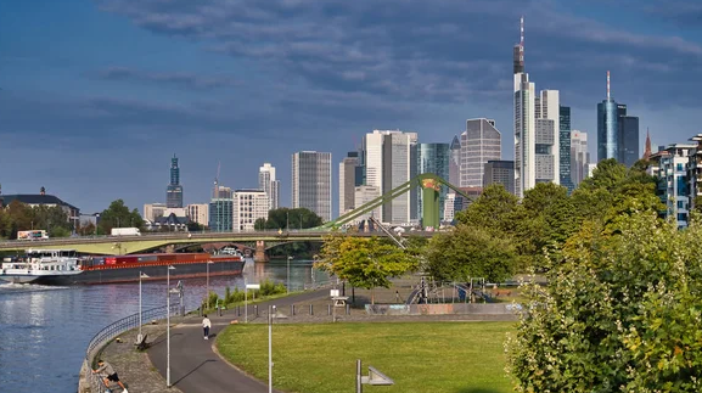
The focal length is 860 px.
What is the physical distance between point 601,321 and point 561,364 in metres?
1.70

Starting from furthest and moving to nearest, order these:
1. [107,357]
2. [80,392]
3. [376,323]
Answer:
[376,323]
[107,357]
[80,392]

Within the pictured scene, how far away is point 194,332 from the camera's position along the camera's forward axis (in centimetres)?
6341

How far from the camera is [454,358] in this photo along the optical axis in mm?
49711

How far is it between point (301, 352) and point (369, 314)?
2394 centimetres

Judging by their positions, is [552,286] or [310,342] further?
[310,342]

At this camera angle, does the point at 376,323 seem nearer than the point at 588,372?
No

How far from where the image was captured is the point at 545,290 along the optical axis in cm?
2371

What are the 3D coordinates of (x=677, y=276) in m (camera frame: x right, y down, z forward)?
(7.57, 1.86, 20.08)

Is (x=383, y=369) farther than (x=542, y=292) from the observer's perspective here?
Yes

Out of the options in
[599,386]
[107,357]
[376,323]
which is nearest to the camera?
[599,386]

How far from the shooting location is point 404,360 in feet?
161

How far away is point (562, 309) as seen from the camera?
22432 millimetres

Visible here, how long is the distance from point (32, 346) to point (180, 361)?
74.7ft

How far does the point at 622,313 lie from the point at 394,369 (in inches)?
1043

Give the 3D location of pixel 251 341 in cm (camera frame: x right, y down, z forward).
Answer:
(-668, 969, 5777)

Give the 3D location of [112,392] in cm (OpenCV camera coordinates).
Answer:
(-1129, 928, 4084)

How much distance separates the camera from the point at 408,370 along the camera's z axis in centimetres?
4582

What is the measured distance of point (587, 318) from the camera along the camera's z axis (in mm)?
21730

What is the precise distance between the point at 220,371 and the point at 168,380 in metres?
4.59

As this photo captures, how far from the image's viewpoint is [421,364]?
47.7 meters

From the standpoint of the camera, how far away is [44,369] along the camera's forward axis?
56.2 meters

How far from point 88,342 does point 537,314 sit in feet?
175
